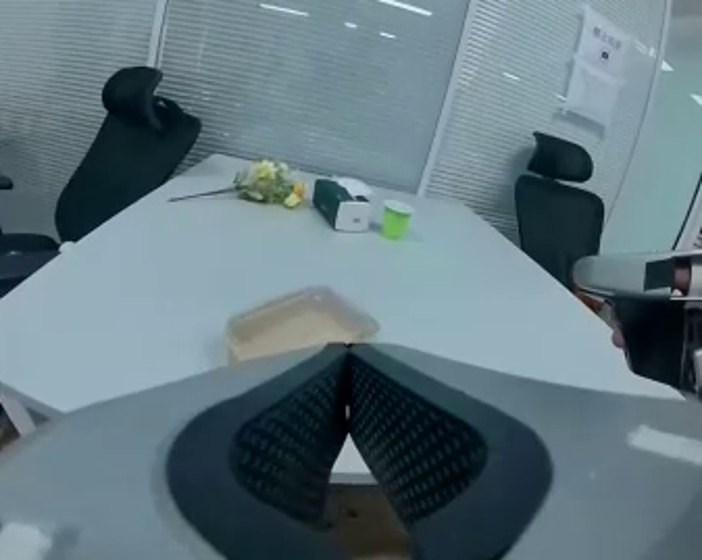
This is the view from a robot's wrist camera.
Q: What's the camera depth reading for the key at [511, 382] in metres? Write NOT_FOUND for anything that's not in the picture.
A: NOT_FOUND
